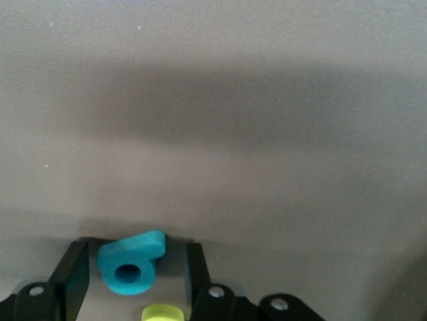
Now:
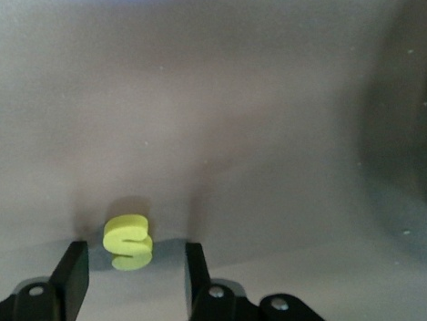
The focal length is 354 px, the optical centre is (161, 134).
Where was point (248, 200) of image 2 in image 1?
out of view
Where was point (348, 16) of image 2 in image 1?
[410, 227]
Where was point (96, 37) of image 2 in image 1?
[222, 170]
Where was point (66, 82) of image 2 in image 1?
[180, 191]
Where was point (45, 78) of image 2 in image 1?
[165, 182]
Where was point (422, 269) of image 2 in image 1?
out of view
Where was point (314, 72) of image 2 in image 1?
[368, 255]
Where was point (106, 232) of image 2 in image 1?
[148, 316]
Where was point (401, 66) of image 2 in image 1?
out of view
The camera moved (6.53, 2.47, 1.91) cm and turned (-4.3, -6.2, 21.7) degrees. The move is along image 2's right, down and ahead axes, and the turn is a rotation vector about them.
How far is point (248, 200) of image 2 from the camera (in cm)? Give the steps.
Same point in image 1: out of view, so can't triangulate
Depth ≈ 15.3 cm
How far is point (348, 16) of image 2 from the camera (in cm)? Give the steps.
Same point in image 1: (410, 227)
Lens distortion: small
Corrected for the turn = (410, 227) rotated by (4.3, 6.2, -21.7) degrees = (483, 93)
Parallax in x = 483 − 348 = 135 px
Pixels from centre = 483 − 161 = 322 px
Depth = (focal length × move right − pixels from centre × move ahead) / parallax = (354 × 6.53 − 322 × 1.91) / 135 = (2311.62 − 615.02) / 135 = 1696.6 / 135 = 12.6 cm
